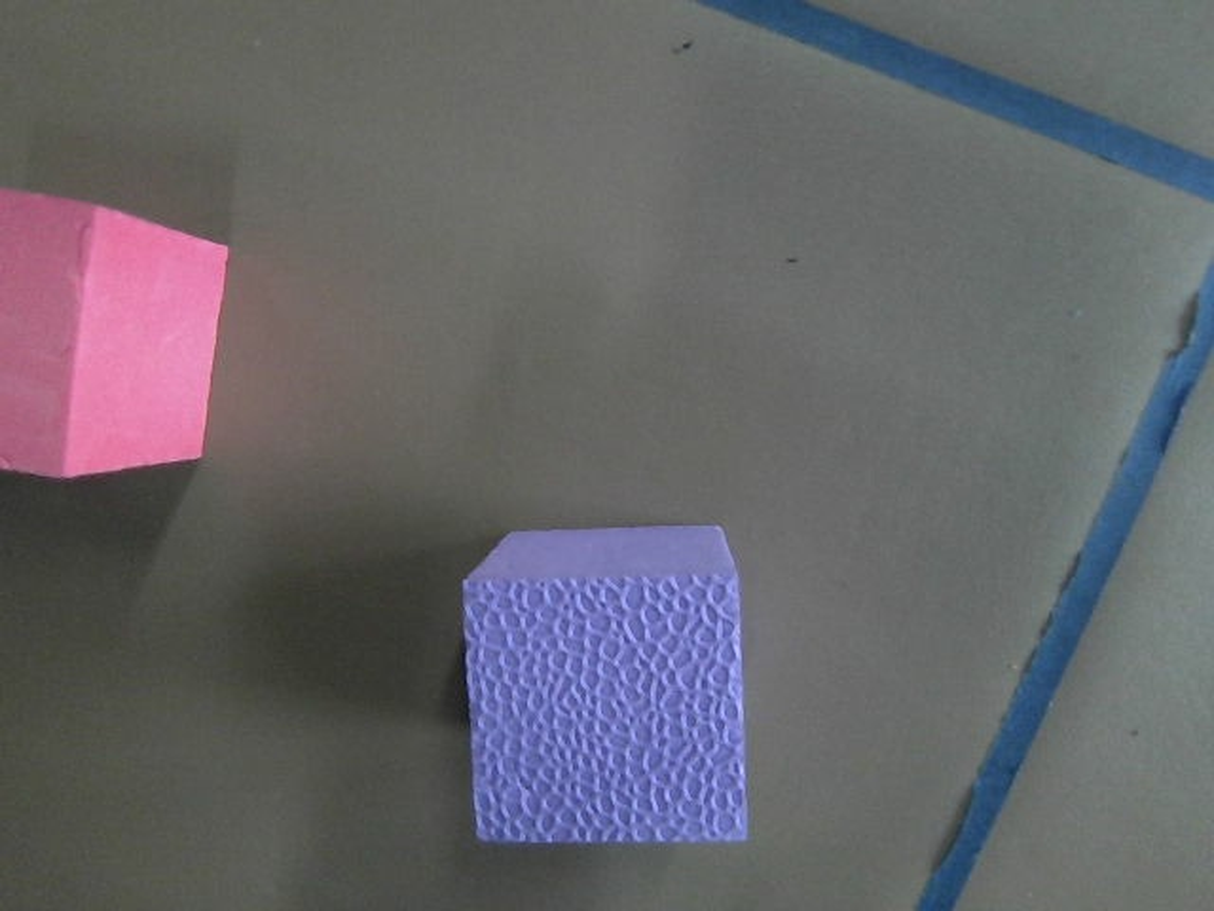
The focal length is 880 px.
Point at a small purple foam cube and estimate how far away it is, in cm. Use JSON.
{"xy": [607, 714], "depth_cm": 19.7}
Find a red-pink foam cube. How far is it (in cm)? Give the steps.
Location: (107, 340)
Endpoints: (114, 211), (114, 471)
Size in pixels = 471 - 211 = 260 px
Actual size ≈ 6.3 cm
Depth = focal length · actual size / size in pixels = 880 · 6.3 / 260 = 21.3 cm
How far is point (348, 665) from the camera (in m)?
0.260
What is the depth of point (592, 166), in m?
0.244
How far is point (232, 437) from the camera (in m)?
0.256
